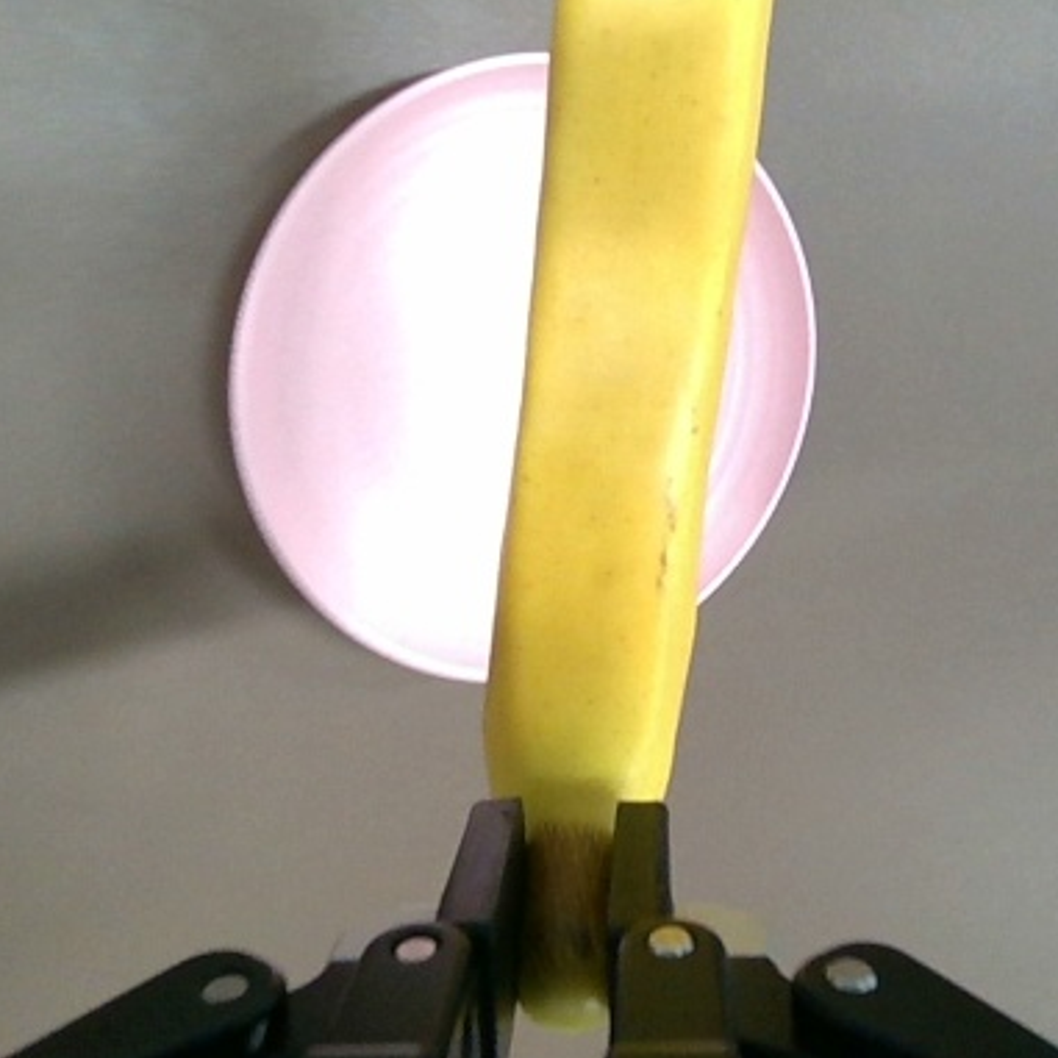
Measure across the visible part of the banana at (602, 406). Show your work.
True size ≈ 2.5 cm
Edge pixels: (523, 398), (714, 418)
Apparent size = √((714 − 523)² + (418 − 398)²) = 192 px
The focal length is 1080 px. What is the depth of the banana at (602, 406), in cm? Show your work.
Distance = focal length × true size / apparent size = 1080 × 2.5 / 192 = 14.1 cm
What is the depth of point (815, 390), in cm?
42.2
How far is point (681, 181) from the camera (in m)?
0.136
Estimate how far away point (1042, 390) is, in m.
0.487
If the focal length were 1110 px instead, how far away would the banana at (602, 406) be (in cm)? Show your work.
Distance = focal length × true size / apparent size = 1110 × 2.5 / 192 = 14.5 cm
